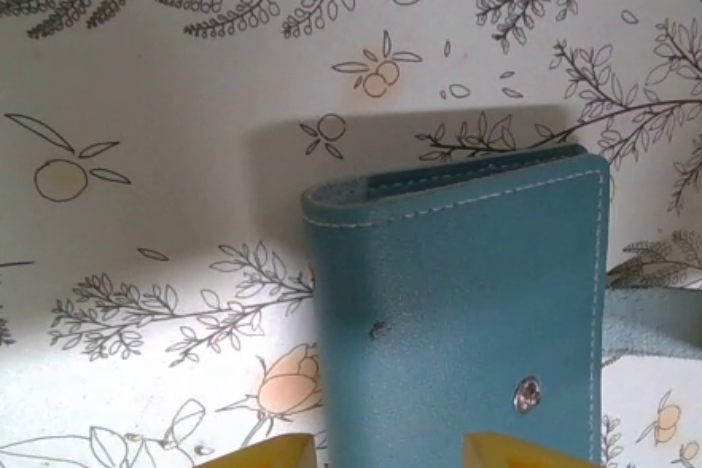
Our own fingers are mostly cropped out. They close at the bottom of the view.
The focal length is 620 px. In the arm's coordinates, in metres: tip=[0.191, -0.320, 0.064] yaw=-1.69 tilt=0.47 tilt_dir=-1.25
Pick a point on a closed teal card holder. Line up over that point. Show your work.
Closed teal card holder: pixel (454, 312)
Spot straight below the gripper: (319, 369)
Offset right in the image: about 0.027 m
Offset up in the image: about 0.009 m
Image right, in the arm's axes = (cos(yaw), sin(yaw)) = (cos(-1.69), sin(-1.69)) = (-0.119, -0.993)
Image up, in the arm's axes = (-sin(yaw), cos(yaw)) = (0.993, -0.119)
Move = offset right * image right + offset up * image up = 0.027 * (-0.119, -0.993) + 0.009 * (0.993, -0.119) = (0.006, -0.028) m
Goal = tip + move = (0.191, -0.320) + (0.006, -0.028) = (0.197, -0.348) m
Distance to move = sqrt(0.006^2 + (-0.028)^2) = 0.029 m
Lined up to begin with (within 0.02 m)? 0.029 >= 0.02, so no
